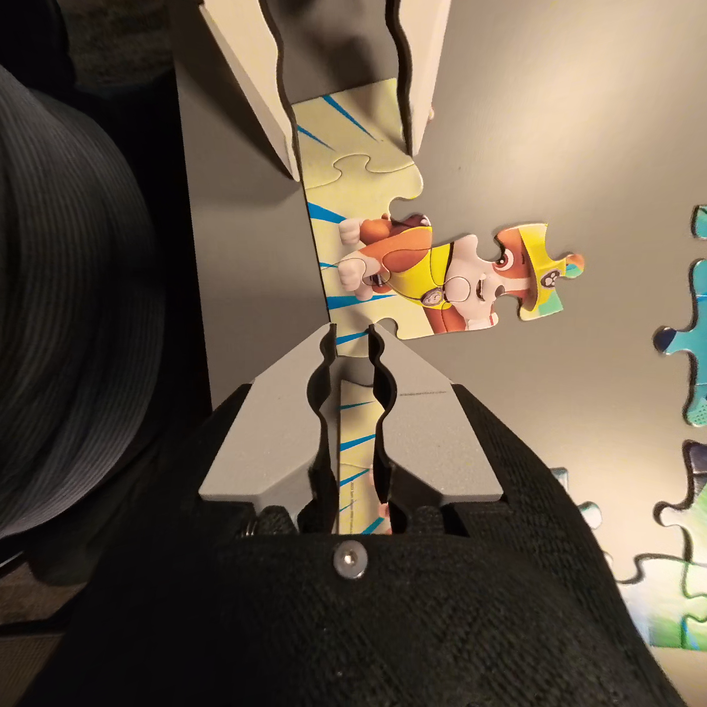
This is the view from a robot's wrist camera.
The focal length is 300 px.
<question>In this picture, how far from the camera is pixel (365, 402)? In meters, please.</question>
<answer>0.158</answer>
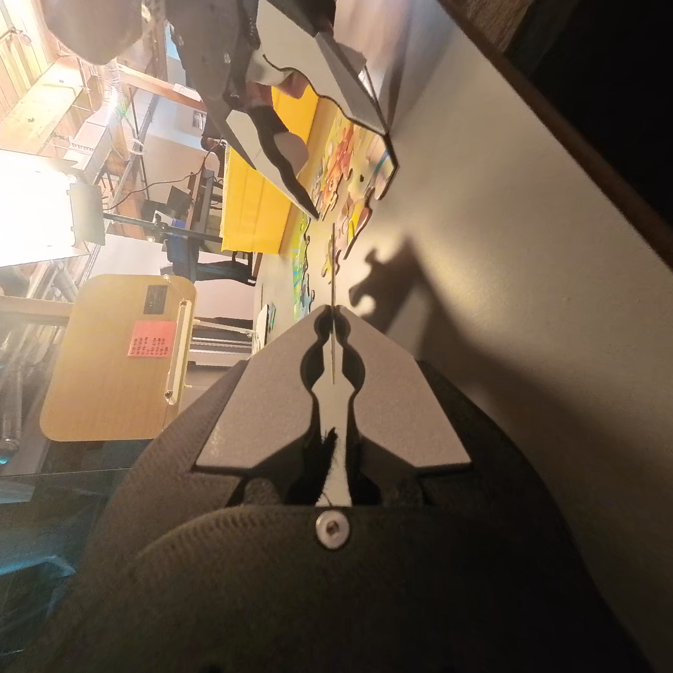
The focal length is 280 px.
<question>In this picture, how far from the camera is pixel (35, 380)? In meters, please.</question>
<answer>3.256</answer>
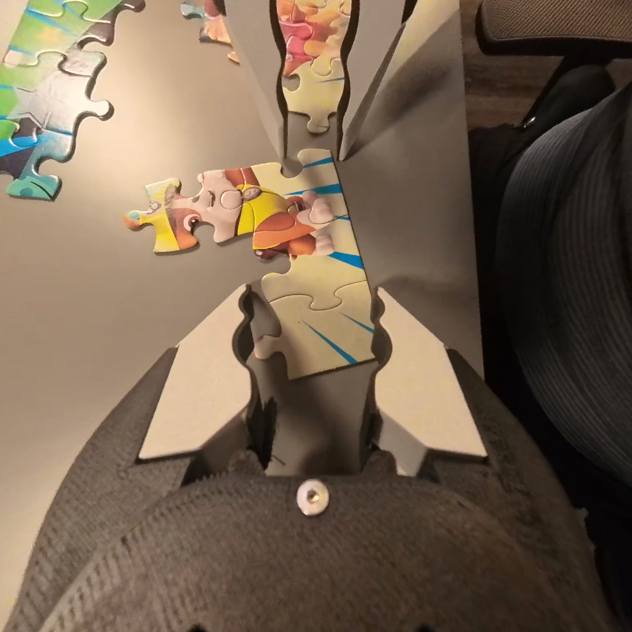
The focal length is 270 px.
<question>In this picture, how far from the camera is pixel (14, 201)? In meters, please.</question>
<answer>0.156</answer>
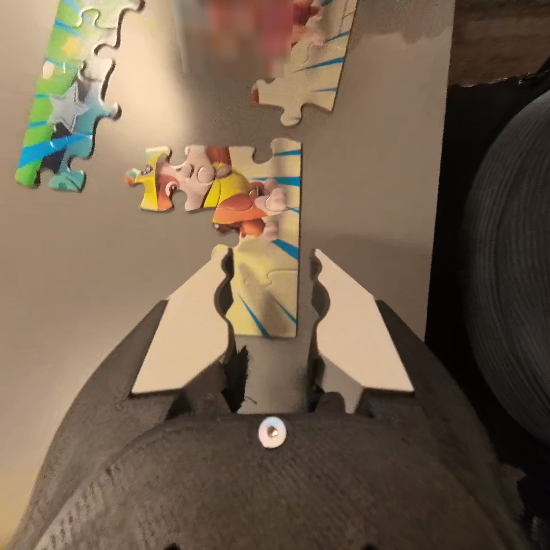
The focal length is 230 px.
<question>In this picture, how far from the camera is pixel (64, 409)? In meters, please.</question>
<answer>0.168</answer>
